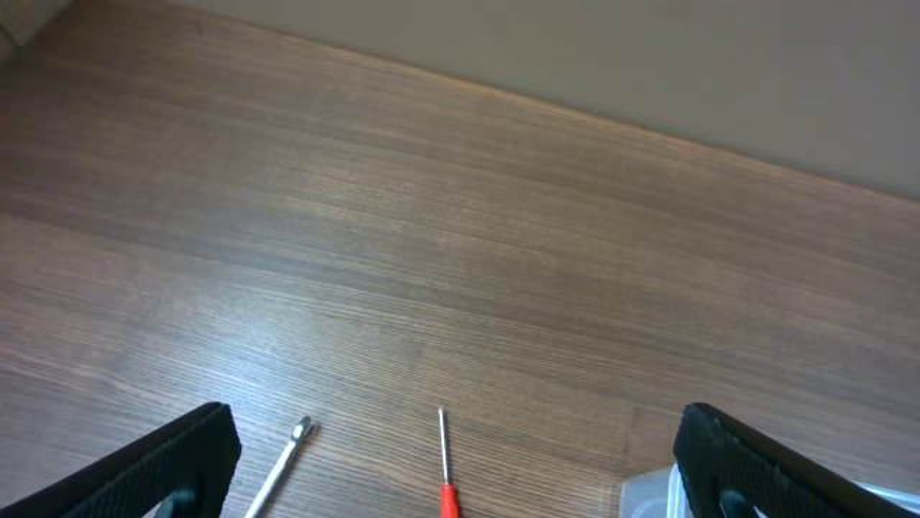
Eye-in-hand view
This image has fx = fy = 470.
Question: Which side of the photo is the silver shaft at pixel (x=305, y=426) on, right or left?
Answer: Left

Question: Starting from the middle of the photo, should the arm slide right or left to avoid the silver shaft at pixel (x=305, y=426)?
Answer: Right

